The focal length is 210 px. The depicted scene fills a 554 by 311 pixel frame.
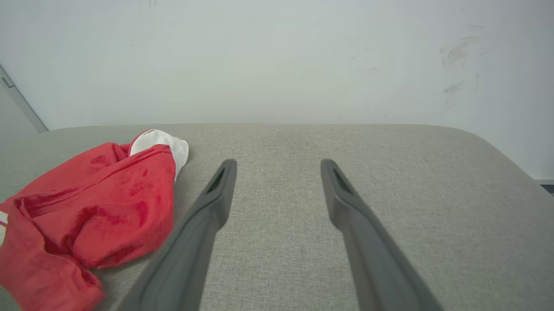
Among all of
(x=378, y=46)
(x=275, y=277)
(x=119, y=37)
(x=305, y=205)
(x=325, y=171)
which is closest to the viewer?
(x=325, y=171)

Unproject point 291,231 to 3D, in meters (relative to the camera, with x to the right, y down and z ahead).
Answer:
(0.017, 0.087, 0.233)

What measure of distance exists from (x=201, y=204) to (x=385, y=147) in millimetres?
350

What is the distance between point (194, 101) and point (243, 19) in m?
0.27

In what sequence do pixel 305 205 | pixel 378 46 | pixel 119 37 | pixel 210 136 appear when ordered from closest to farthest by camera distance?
pixel 305 205, pixel 210 136, pixel 378 46, pixel 119 37

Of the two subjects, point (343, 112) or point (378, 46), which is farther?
point (343, 112)

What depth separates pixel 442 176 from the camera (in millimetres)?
292

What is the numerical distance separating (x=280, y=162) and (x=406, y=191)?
0.18 m

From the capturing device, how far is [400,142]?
369mm

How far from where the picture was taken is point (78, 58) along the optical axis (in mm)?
603

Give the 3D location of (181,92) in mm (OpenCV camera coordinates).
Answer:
(-282, -180, 621)

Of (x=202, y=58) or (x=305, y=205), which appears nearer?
(x=305, y=205)

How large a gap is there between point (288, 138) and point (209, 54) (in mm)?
345

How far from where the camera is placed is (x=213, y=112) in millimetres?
647

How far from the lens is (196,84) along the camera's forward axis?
23.74 inches

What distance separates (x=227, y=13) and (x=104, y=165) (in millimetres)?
430

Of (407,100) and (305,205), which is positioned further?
(407,100)

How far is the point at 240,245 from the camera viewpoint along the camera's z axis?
0.728 feet

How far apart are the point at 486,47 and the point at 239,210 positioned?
659 millimetres

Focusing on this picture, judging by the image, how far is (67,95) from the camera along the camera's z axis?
26.92 inches

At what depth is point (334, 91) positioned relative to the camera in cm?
57.1

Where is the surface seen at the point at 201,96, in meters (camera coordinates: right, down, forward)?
(-0.223, -0.168, 0.621)

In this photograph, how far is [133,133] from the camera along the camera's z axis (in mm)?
468
